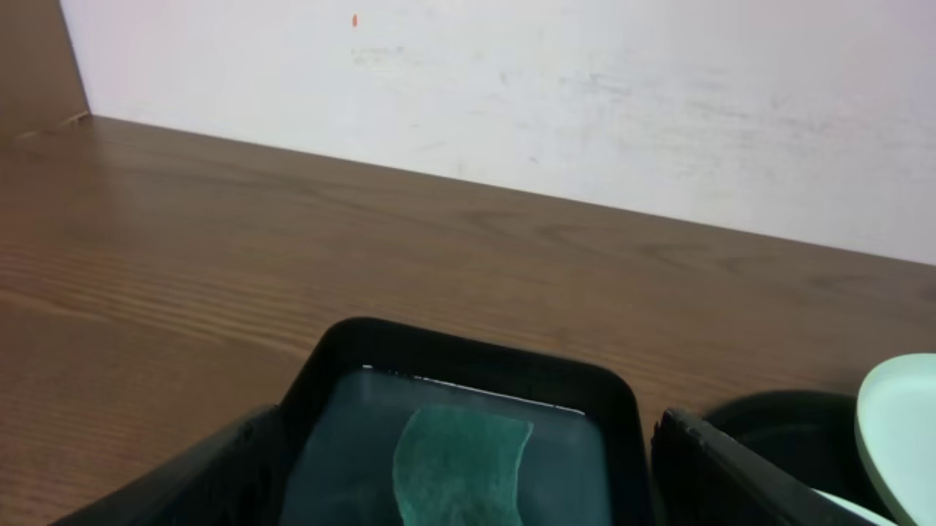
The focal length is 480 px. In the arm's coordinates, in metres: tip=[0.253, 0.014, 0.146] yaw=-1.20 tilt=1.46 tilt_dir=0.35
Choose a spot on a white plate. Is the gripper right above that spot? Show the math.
White plate: at (895, 424)
Going straight down, the gripper lands: below the image
Offset right in the image: about 0.301 m
Offset up in the image: about 0.140 m
Image right, in the arm's axes = (cos(yaw), sin(yaw)) = (cos(-1.20), sin(-1.20)) = (0.362, -0.932)
Image up, in the arm's axes = (-sin(yaw), cos(yaw)) = (0.932, 0.362)
Move = offset right * image right + offset up * image up = 0.301 * (0.362, -0.932) + 0.140 * (0.932, 0.362) = (0.239, -0.230) m
Target = tip + move = (0.253, 0.014) + (0.239, -0.230) = (0.492, -0.216) m
Length of the move = sqrt(0.239^2 + (-0.230)^2) = 0.332 m
Lined up (within 0.02 m)? 0.332 >= 0.02, so no
